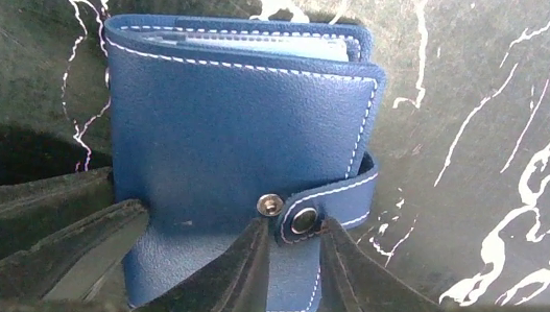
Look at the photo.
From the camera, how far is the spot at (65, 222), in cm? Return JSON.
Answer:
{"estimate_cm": 14.0}
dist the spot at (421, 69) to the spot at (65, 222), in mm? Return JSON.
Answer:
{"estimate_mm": 124}
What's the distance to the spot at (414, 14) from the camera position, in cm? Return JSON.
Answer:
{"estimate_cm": 13.9}
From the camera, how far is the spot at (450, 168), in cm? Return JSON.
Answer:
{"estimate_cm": 17.7}
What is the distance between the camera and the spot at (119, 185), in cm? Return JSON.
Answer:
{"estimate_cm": 14.3}
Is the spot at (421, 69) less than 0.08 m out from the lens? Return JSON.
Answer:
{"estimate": false}
